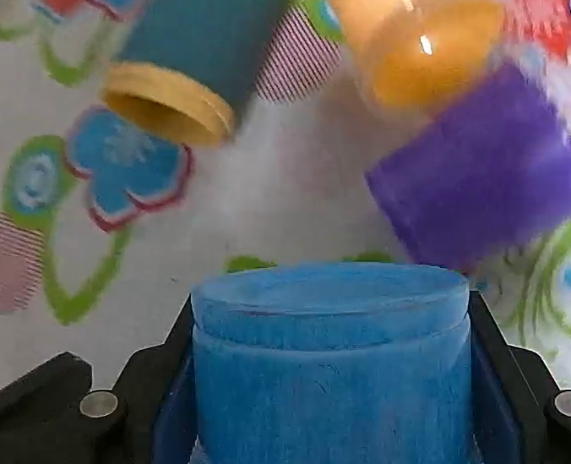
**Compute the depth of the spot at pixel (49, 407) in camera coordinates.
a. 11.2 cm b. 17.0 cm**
a

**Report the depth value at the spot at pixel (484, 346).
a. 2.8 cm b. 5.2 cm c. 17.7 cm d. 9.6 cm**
d

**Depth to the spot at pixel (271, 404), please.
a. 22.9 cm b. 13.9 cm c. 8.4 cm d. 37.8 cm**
c

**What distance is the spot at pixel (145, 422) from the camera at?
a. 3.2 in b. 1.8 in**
a

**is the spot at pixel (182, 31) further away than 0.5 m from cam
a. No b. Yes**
a

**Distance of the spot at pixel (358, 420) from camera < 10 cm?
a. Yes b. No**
a

